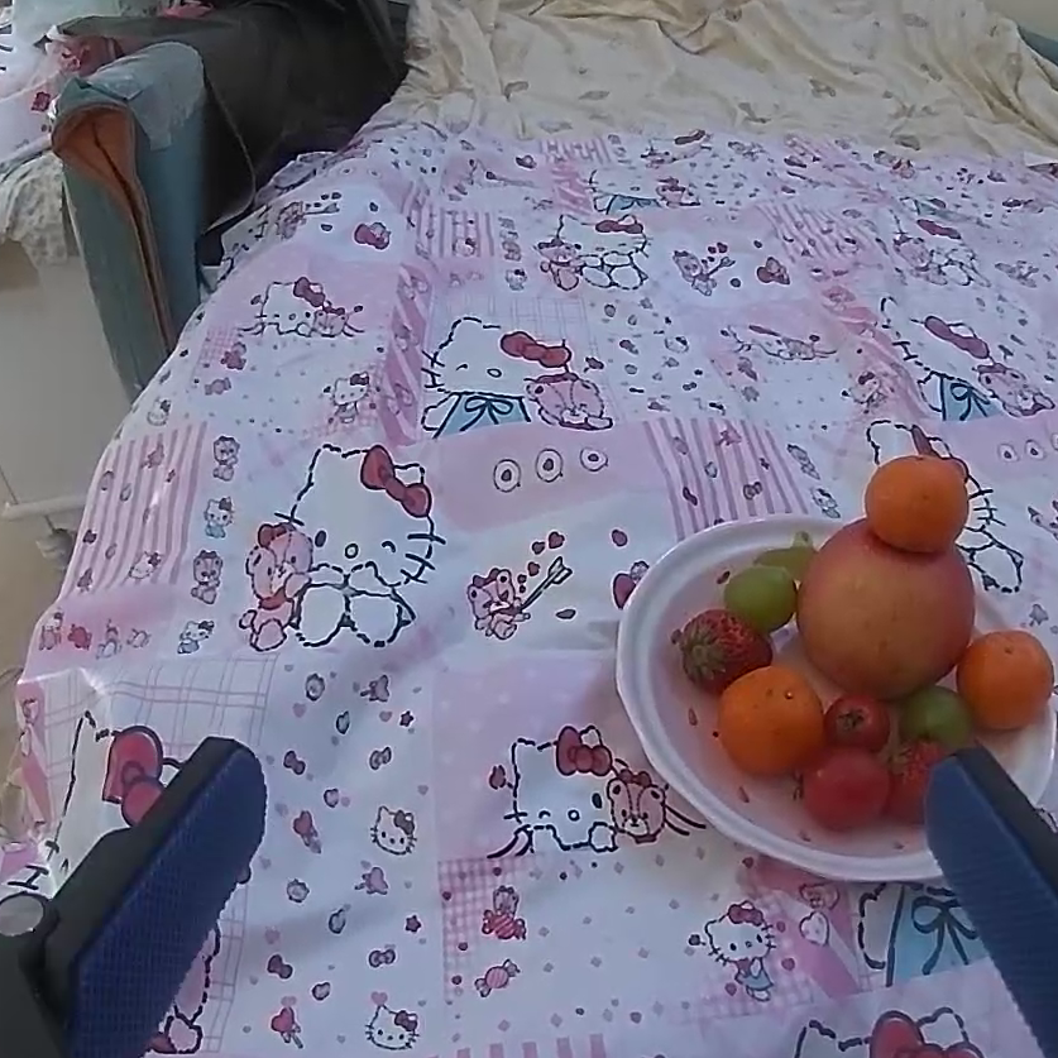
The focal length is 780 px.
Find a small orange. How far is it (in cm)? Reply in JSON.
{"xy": [774, 727], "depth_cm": 28.1}
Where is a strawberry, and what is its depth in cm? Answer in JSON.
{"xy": [717, 647], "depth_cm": 31.1}
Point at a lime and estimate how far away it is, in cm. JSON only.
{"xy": [760, 595], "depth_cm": 34.3}
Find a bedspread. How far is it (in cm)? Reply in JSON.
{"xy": [499, 1029], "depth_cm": 19.5}
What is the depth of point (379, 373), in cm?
42.8
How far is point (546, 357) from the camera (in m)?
0.484
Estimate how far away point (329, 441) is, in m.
0.394
